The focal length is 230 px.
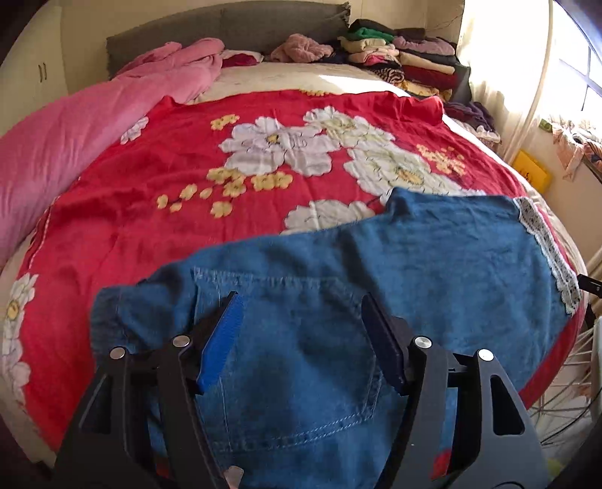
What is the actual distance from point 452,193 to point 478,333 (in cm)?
19.5

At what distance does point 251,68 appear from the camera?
3.542ft

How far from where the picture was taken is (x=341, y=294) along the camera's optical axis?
14.9cm

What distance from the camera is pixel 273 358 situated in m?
0.121

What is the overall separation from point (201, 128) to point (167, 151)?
0.063m

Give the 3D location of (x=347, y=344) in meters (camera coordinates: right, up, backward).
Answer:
(0.030, -0.065, -0.132)

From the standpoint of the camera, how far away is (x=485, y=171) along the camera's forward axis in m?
0.314

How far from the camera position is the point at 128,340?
90 mm

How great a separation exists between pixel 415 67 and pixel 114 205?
1.911m

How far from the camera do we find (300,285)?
14.9 cm

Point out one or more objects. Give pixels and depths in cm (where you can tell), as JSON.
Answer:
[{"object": "pink quilt", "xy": [75, 127]}, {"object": "grey headboard", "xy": [225, 29]}, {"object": "stitched back pocket", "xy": [285, 345], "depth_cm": 12.7}]

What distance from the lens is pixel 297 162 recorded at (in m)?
0.269

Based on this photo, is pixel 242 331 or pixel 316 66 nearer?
pixel 242 331

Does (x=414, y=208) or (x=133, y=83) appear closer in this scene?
(x=414, y=208)

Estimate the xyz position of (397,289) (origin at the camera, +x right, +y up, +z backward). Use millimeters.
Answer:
(71, -36, -156)

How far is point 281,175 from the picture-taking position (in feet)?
0.822

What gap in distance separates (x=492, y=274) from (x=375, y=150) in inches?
8.98

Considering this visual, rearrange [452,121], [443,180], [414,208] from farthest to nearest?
[452,121] > [443,180] > [414,208]
